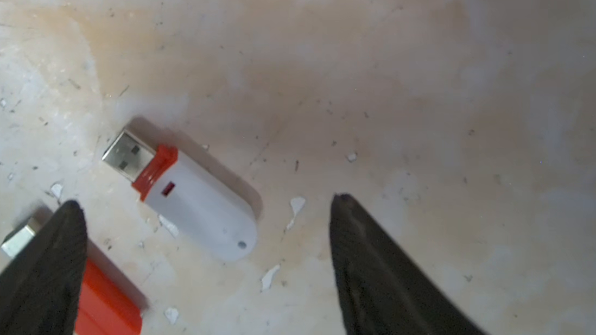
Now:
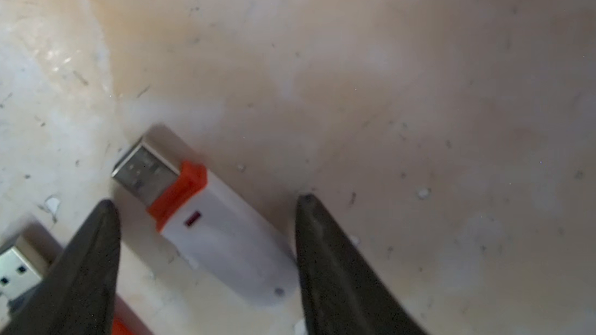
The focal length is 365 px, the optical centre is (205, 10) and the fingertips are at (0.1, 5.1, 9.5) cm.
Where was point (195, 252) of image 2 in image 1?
[173, 219]
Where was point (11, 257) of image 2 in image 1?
[24, 235]
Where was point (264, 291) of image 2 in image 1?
[231, 246]
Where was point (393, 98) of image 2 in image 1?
[318, 82]
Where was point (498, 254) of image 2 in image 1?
[418, 203]
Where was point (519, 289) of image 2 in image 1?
[440, 232]
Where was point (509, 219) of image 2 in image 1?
[423, 173]
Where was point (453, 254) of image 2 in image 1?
[383, 206]
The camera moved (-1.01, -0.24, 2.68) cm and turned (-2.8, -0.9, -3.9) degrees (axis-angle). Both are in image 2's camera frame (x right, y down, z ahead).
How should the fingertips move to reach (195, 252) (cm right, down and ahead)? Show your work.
Same point in image 1: (173, 219)
Lens distortion: small
Corrected for the turn = (173, 219) rotated by (2.8, 0.9, 3.9) degrees = (166, 193)
Parallax in y = 193 − 252 = -59 px
Pixels from centre = 193 − 10 = 183 px
Depth = (focal length × move down − pixels from centre × move ahead) ÷ parallax = (365 × (-0.24) − 183 × 2.68) ÷ (-59) = (-87.6 − 490.44) ÷ (-59) = -578.04 ÷ (-59) = 9.8 cm
Right of the camera ≈ -0.3 cm
Down from the camera ≈ 6.1 cm
From the fingertips = (right, down, depth) − fingertips = (-0.3, 6.1, 9.8) − (0.1, 5.1, 9.5) = (-0.4, 1.0, 0.3) cm
If I closed now, would that point be between the fingertips? maybe
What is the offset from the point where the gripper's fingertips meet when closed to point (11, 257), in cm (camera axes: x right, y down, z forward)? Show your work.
Same point in image 1: (24, 235)
Lens distortion: small
Corrected for the turn = (24, 235) rotated by (2.8, 0.9, 3.9) degrees = (22, 197)
Parallax in y = 197 − 257 = -60 px
Pixels from centre = 197 − 10 = 187 px
Depth = (focal length × move down − pixels from centre × move ahead) ÷ parallax = (365 × (-0.24) − 187 × 2.68) ÷ (-60) = (-87.6 − 501.16) ÷ (-60) = -588.76 ÷ (-60) = 9.8 cm
Right of the camera ≈ -5.2 cm
Down from the camera ≈ 6.2 cm
From the fingertips = (right, down, depth) − fingertips = (-5.2, 6.2, 9.8) − (0.1, 5.1, 9.5) = (-5.3, 1.1, 0.3) cm
If I closed now, would that point be between the fingertips? no
